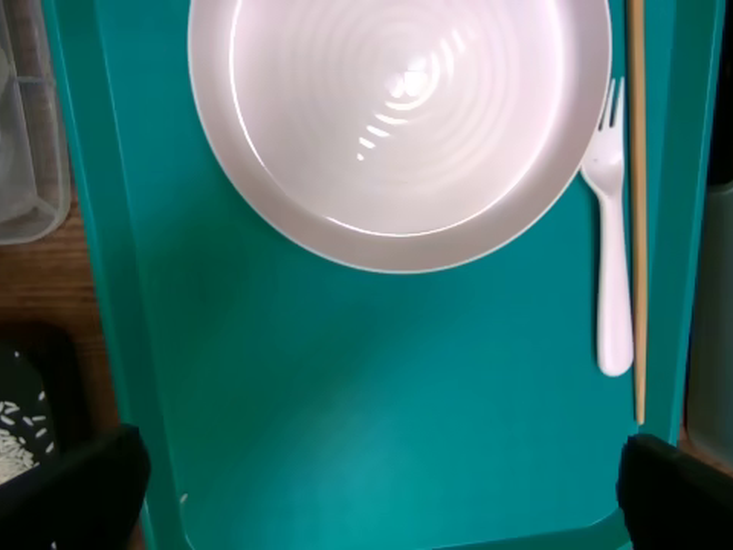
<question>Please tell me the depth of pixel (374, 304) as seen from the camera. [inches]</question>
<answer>about 10.3 in</answer>
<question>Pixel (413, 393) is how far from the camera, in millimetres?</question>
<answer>about 276 mm</answer>
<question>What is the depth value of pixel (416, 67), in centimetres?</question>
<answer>about 23.2 cm</answer>
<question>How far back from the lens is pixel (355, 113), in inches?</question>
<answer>about 9.2 in</answer>
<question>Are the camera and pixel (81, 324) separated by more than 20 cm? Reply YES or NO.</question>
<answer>YES</answer>
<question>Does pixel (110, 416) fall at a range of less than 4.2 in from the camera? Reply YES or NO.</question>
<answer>NO</answer>
